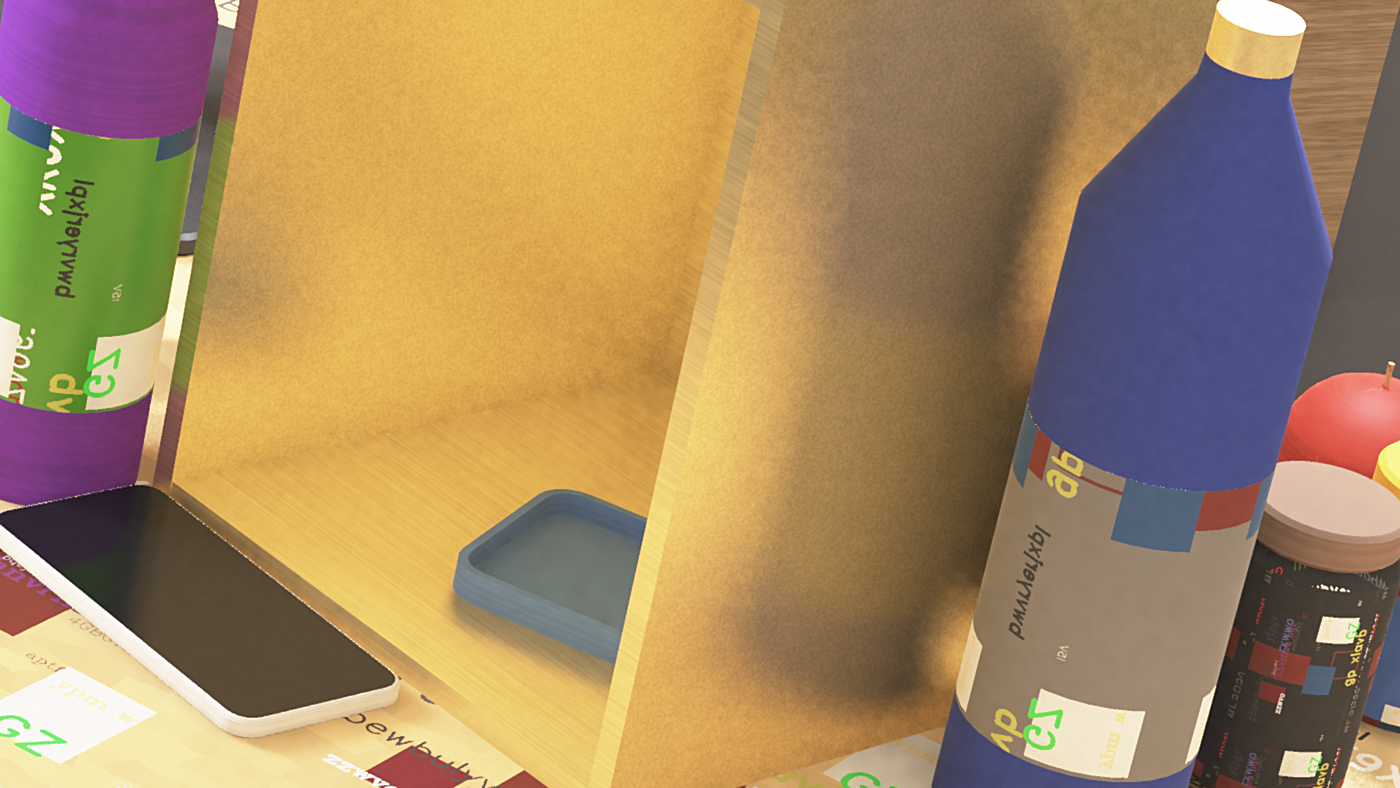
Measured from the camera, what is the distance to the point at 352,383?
217.3cm

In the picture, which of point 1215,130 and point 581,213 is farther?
point 581,213

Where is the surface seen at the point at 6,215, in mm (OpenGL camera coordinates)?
(-247, 64, -2069)

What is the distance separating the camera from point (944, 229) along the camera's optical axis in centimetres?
196.6

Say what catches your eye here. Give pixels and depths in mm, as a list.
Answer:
- jar (1304, 633): 2054 mm
- bottle (1149, 436): 1946 mm

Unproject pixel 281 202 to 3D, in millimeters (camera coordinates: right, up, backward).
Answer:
(-152, 69, -2101)

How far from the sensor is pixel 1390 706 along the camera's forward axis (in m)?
2.156

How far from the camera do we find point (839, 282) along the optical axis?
6.362 feet

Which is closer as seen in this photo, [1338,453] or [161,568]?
[161,568]

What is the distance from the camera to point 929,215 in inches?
77.02

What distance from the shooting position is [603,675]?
206.3 centimetres

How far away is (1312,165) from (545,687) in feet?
6.751

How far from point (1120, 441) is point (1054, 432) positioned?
2.7cm

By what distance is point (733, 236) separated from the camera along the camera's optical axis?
1889mm

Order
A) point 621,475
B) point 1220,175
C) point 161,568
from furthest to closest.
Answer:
point 621,475 → point 161,568 → point 1220,175

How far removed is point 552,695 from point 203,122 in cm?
46.4

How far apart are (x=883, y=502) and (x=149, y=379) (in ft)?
0.943

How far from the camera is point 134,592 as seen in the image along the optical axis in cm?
205.2
